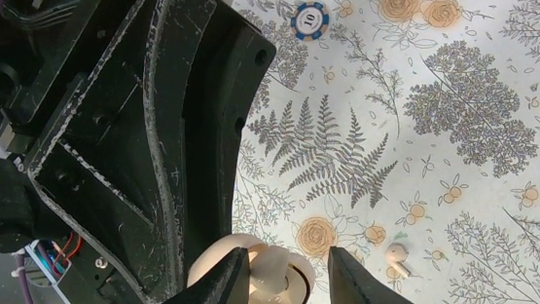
### In this picture, how far from the camera is the earbud at 397,253?
a. 39 centimeters
b. 24 centimeters
a. 39 centimeters

### For a 2 centimeters opening, is the blue poker chip narrow enough?
a. No
b. Yes
a. No

### Can you measure the blue poker chip at 311,18 to the earbud at 397,253?
a. 25 centimeters
b. 14 centimeters
c. 8 centimeters
a. 25 centimeters

### How far does the blue poker chip lie from the point of view of this shot?
a. 43 centimeters
b. 22 centimeters
a. 43 centimeters

